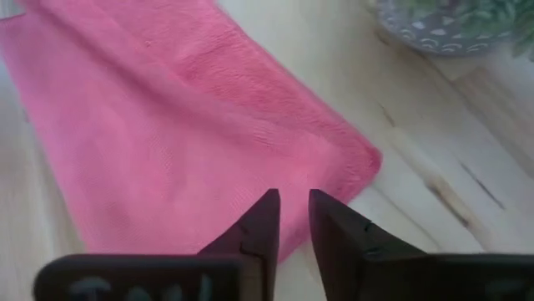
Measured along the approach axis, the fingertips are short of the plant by 3 cm.
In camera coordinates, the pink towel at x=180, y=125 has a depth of 18 cm.
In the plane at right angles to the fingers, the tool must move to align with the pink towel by 7 cm to the left and 1 cm up.
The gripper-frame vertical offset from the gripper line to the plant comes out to 7 cm up.
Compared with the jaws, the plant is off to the right.
